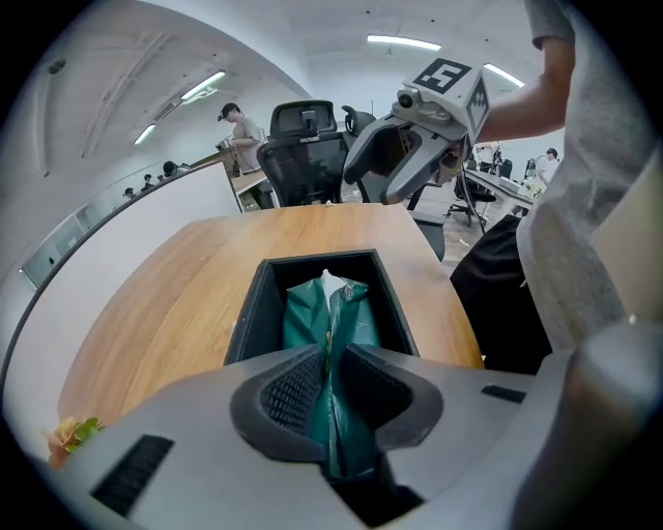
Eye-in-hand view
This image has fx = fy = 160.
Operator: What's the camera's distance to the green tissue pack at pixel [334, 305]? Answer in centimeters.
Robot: 13.2
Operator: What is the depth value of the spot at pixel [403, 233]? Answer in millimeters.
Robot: 356
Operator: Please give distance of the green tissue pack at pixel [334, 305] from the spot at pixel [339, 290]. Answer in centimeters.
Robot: 1.5
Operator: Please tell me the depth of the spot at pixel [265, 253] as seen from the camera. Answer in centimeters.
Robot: 34.3
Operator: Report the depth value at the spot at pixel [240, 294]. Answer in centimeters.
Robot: 25.6
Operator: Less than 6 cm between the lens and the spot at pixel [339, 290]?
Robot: no
